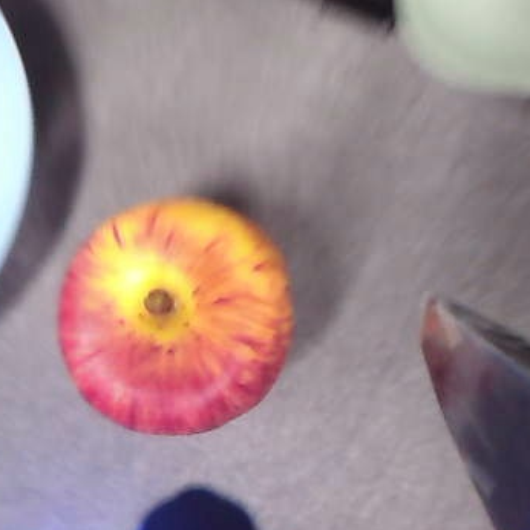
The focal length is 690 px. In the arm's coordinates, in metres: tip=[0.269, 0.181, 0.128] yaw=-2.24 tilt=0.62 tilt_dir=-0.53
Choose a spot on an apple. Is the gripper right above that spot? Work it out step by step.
Apple: at (176, 314)
Where the gripper would land: (203, 322)
Offset right in the image ≈ -0.008 m
Offset up in the image ≈ 0.002 m
Image right, in the arm's axes = (cos(yaw), sin(yaw)) = (cos(-2.24), sin(-2.24)) = (-0.620, -0.784)
Image up, in the arm's axes = (-sin(yaw), cos(yaw)) = (0.784, -0.620)
Move = offset right · image right + offset up · image up = -0.008 · (-0.620, -0.784) + 0.002 · (0.784, -0.620) = (0.007, 0.005) m
Goal = tip + move = (0.269, 0.181) + (0.007, 0.005) = (0.276, 0.186) m
Distance to move = √(0.007² + 0.005²) = 0.009 m
Lined up (within 0.02 m)? 0.009 < 0.02, so yes
